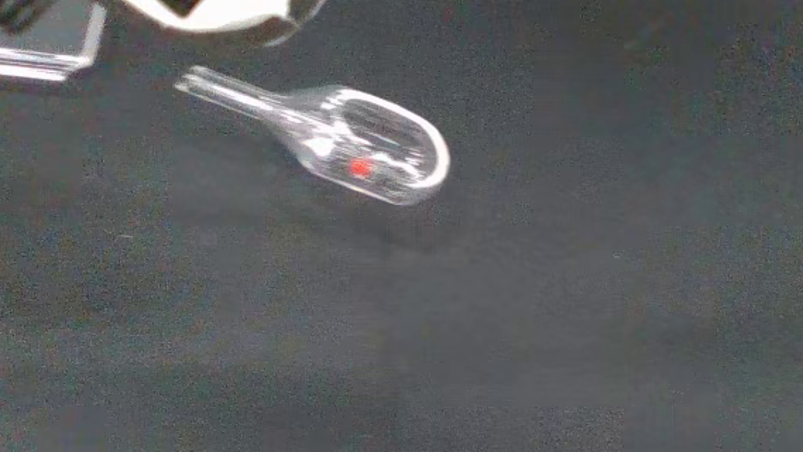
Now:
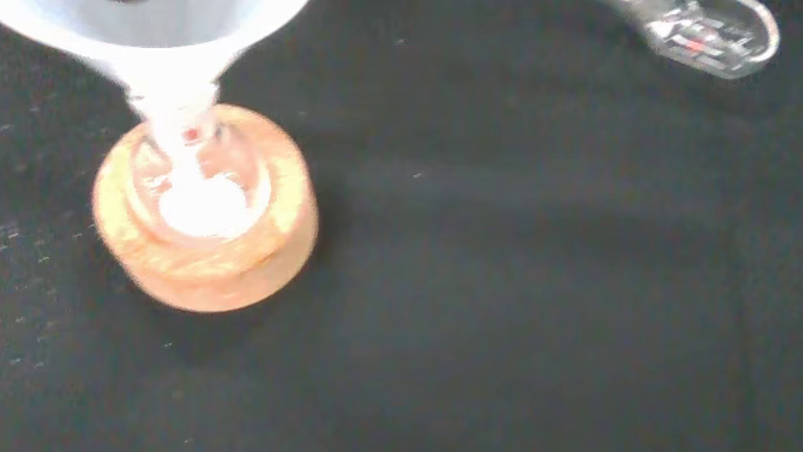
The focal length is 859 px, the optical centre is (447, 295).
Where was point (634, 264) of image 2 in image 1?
[269, 445]
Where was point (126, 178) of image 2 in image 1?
out of view
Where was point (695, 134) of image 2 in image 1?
[356, 273]
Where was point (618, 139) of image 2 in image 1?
[262, 281]
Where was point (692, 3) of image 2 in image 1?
[349, 119]
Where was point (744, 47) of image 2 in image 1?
[413, 169]
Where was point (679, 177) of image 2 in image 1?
[334, 326]
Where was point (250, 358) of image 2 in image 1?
out of view
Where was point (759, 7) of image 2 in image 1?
[425, 124]
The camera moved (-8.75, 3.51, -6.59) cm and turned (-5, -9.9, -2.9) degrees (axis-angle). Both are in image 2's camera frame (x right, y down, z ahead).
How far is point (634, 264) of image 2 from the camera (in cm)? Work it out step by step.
Same point in image 1: (269, 445)
Lens distortion: small
Corrected for the turn = (269, 445) rotated by (5, 9.9, 2.9) degrees = (416, 361)
Parallax in x = 416 − 634 = -218 px
Pixels from centre = 416 − 447 = -31 px
Depth = (focal length × move right − pixels from centre × move ahead) ÷ parallax = (859 × (-8.75) − (-31) × (-6.59)) ÷ (-218) = (-7516.25 − 204.29) ÷ (-218) = -7720.54 ÷ (-218) = 35.4 cm
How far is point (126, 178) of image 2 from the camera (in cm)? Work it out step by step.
Same point in image 1: out of view, so can't triangulate
Depth by eye ≈ 32.8 cm
